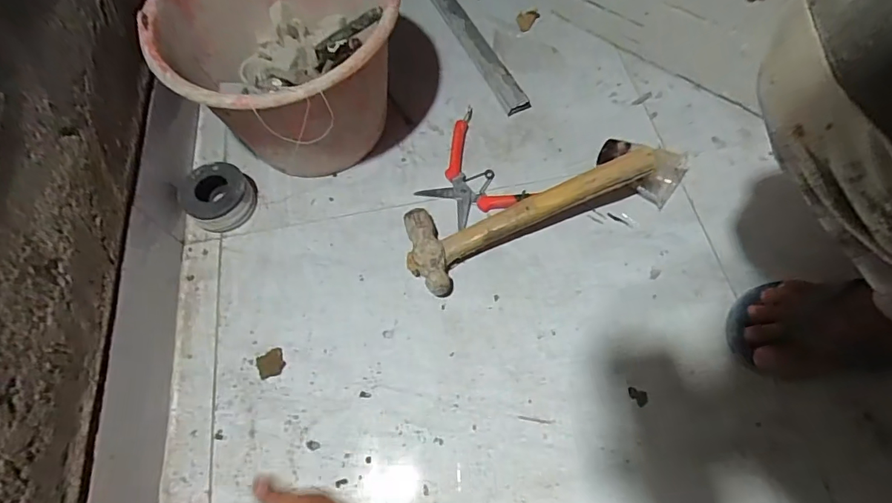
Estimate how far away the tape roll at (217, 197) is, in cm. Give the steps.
Edges: (178, 197), (257, 197)
Physical size: about 10.4 cm
Size in the image = 257 - 178 = 79 px
Focal length: about 480 px
Depth = focal length * physical size / size in the image = 480 * 10.4 / 79 = 63.2 cm
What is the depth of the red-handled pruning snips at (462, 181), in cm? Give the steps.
Edges: (468, 107), (530, 195)
Physical size: about 14.6 cm
Size in the image = sqrt((530 - 468)^2 + (195 - 107)^2) = 108 px
Depth = focal length * physical size / size in the image = 480 * 14.6 / 108 = 64.9 cm
